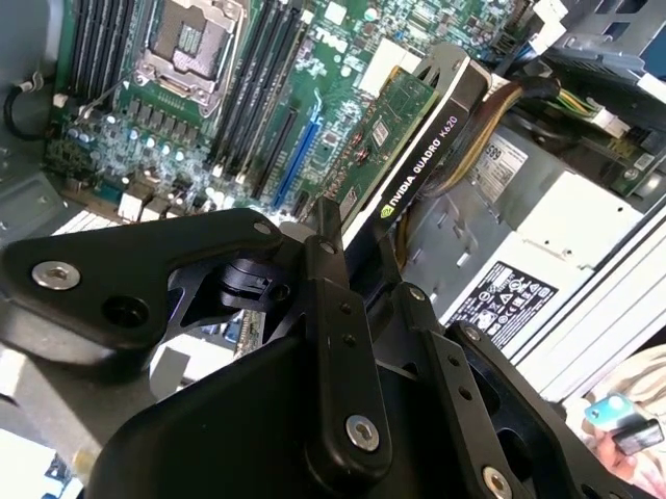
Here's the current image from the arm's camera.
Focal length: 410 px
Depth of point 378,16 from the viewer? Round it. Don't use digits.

thirty-two centimetres

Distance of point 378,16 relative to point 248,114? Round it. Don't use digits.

thirteen centimetres

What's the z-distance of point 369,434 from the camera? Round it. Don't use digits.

six centimetres

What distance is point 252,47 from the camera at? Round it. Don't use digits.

thirty-two centimetres

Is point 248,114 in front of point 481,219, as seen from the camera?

no

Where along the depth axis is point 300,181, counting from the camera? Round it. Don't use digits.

thirty-eight centimetres

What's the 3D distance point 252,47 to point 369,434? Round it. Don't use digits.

thirty-three centimetres

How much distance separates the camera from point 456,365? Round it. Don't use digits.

nine centimetres

